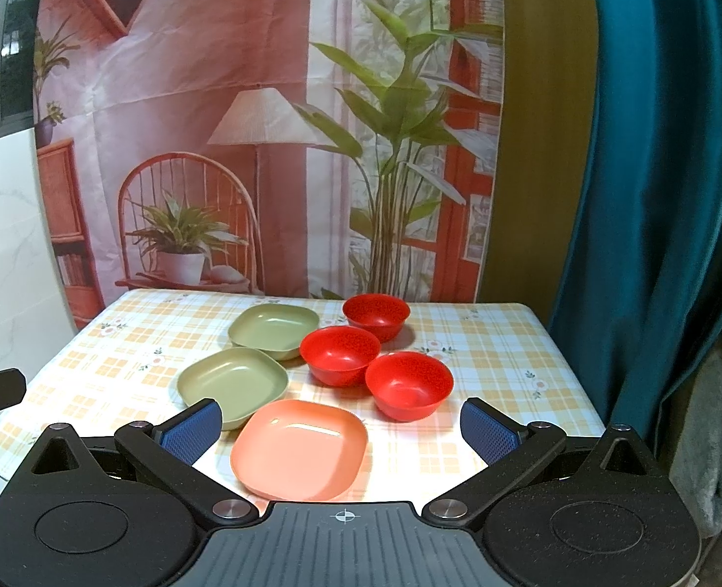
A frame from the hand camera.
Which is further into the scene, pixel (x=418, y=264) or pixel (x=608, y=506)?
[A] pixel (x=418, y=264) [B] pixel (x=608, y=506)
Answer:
[A]
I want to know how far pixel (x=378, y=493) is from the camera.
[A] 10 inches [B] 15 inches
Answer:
[B]
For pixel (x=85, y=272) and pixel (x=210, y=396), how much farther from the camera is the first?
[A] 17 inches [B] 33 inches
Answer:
[A]
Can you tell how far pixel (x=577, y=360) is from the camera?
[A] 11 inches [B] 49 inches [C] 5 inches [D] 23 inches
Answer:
[D]
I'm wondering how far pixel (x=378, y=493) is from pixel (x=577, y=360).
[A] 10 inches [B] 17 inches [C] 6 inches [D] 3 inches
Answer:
[B]
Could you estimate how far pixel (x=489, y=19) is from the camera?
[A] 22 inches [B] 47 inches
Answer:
[A]
